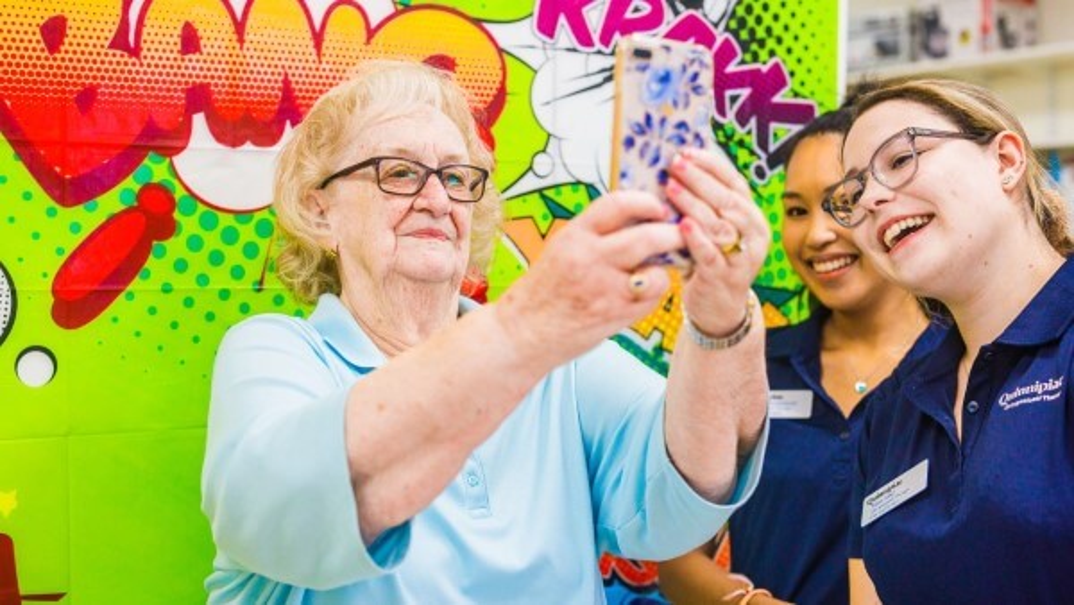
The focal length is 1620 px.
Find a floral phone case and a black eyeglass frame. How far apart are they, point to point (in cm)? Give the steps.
Floral phone case: pixel (659, 115), depth ≈ 110.3 cm
Black eyeglass frame: pixel (419, 181), depth ≈ 136.3 cm
Difference across the image ≈ 18.4 cm
Depth difference = 136.3 - 110.3 = 26.0 cm
Total distance = √(difference across the image² + depth difference²) = √(18.4² + 26.0²) = 31.9 cm
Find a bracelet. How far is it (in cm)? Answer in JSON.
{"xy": [727, 339], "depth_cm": 117.7}
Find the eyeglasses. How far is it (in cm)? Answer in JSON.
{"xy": [417, 178], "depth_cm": 136.7}
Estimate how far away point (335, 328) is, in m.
1.329
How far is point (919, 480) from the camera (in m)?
1.417
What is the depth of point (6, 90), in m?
1.478
